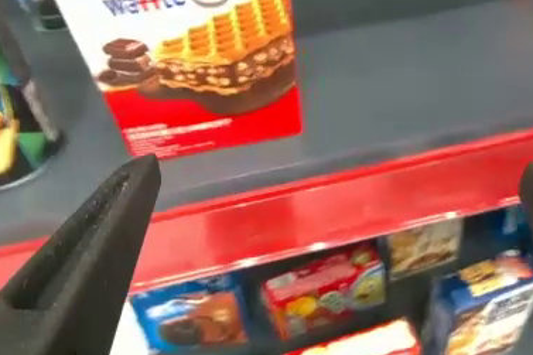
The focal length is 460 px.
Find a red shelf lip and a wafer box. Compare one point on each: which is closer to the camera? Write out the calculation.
Red shelf lip: pixel (222, 235), depth ≈ 24.1 cm
Wafer box: pixel (176, 4), depth ≈ 19.3 cm
Depths: 19.3 < 24.1
Closer: wafer box
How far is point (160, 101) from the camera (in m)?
0.23
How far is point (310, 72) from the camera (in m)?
0.30
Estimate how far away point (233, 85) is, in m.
0.23
